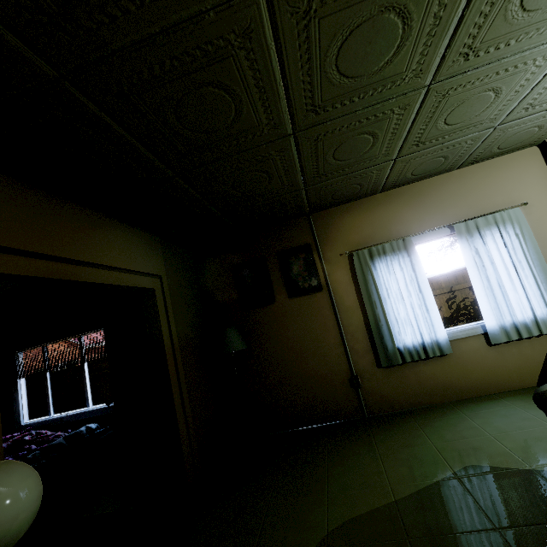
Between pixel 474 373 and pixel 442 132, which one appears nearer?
pixel 442 132

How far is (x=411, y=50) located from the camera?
1.62 metres

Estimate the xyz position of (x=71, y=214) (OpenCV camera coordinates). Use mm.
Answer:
(-1621, -470, 2193)

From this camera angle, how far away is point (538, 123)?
2918mm

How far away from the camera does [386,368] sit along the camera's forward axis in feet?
11.6

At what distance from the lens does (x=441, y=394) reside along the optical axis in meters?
3.38

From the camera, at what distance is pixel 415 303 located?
3.50 m

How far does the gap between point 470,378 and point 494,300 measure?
99 cm

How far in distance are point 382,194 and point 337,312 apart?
1.75 metres

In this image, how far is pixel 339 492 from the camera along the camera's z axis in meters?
2.22

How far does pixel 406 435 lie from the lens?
2826mm

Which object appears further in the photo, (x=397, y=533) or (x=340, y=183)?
(x=340, y=183)

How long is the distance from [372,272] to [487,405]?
1917mm

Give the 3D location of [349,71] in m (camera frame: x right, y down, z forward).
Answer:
(0.46, -1.23, 1.66)

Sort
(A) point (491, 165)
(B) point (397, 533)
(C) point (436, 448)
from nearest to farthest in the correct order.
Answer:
(B) point (397, 533) → (C) point (436, 448) → (A) point (491, 165)

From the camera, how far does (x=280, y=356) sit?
12.5 feet

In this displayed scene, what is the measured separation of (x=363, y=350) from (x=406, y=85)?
2902 mm

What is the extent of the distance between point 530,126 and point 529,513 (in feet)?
11.5

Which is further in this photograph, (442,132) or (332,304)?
(332,304)

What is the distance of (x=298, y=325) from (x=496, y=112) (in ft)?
10.0

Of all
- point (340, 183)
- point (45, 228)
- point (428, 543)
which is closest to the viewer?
point (428, 543)

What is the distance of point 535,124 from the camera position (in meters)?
2.92

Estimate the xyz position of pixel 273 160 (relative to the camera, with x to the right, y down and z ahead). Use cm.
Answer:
(0, -99, 238)
